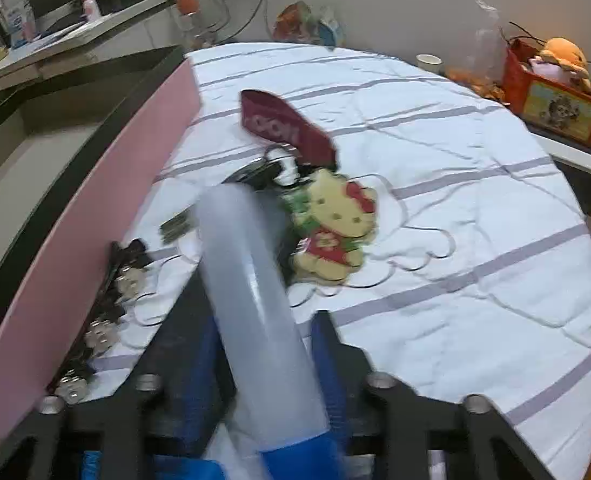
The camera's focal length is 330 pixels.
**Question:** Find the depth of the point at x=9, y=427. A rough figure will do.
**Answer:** 0.08 m.

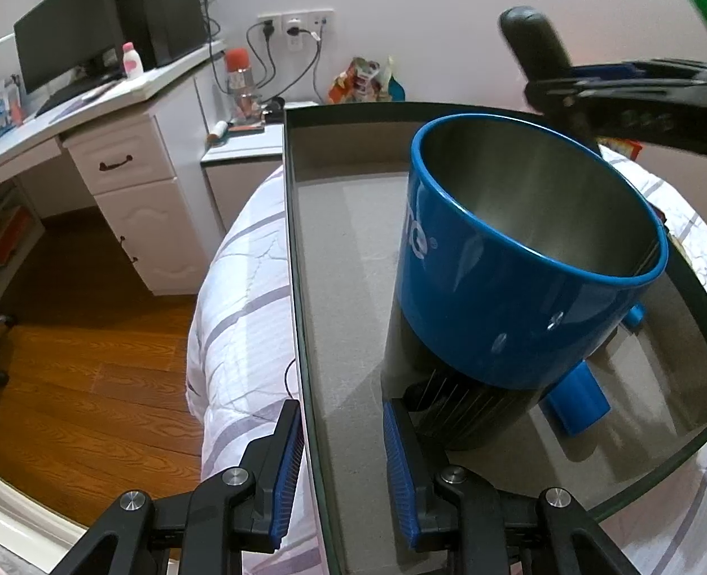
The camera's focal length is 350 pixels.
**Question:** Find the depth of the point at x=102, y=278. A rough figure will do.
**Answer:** 1.16 m.

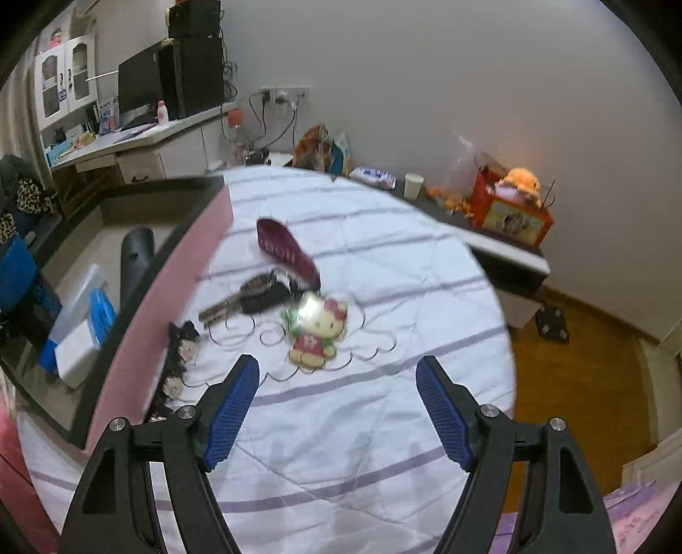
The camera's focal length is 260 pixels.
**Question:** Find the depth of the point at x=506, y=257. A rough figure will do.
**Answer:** 0.79 m.

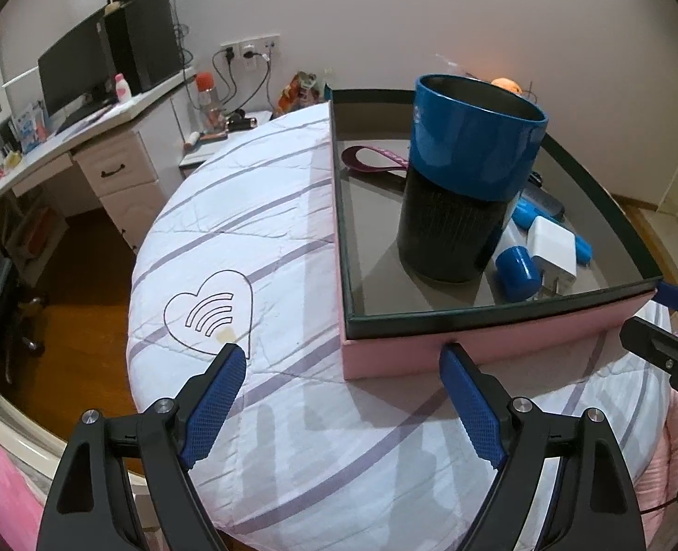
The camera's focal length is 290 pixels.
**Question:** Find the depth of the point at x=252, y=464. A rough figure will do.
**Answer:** 0.11 m.

